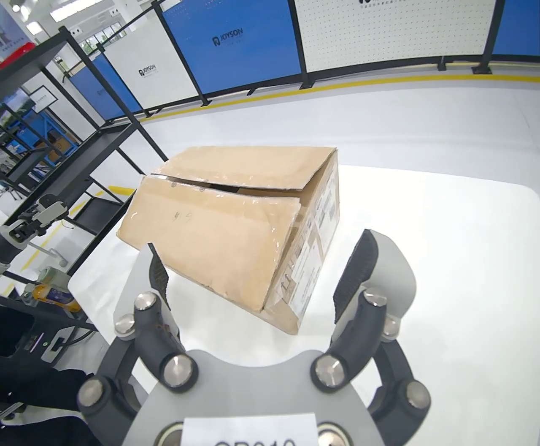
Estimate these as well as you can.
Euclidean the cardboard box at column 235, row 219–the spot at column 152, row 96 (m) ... 3.58
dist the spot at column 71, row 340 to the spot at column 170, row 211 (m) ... 1.77
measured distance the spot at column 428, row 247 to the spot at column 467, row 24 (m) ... 2.15
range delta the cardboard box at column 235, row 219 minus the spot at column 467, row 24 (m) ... -1.00
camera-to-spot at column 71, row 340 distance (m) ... 1.34
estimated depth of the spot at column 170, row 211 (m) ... 0.31
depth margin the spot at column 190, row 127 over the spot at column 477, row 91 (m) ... 1.06
